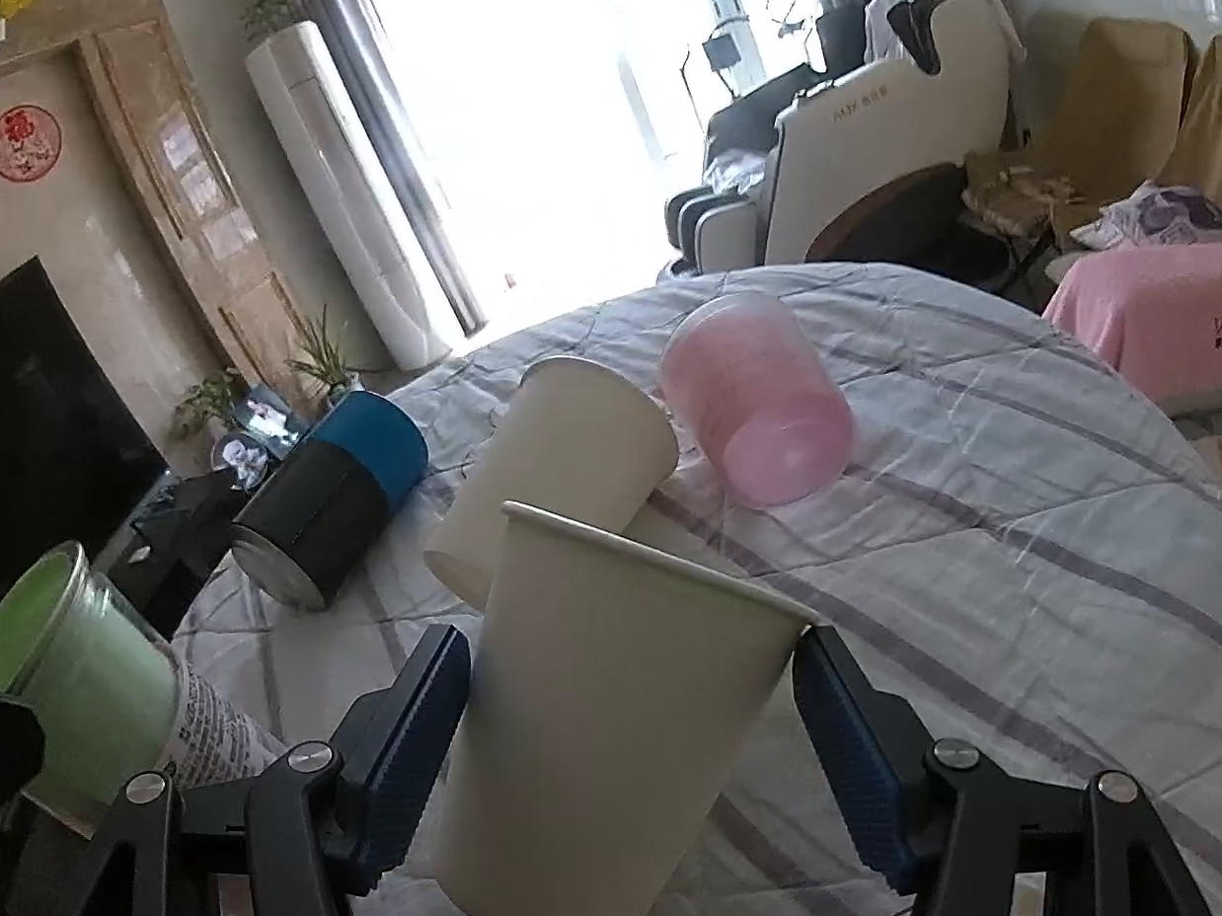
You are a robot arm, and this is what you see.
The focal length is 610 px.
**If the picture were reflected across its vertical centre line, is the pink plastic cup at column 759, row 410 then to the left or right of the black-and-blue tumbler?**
left

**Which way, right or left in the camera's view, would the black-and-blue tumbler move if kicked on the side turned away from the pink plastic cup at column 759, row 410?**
right

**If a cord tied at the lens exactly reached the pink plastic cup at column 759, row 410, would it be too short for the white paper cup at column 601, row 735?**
no

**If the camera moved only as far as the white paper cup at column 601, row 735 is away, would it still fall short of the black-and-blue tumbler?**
yes

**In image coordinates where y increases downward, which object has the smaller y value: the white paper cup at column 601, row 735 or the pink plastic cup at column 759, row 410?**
the pink plastic cup

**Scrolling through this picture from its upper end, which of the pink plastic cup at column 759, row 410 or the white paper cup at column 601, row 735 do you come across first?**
the pink plastic cup

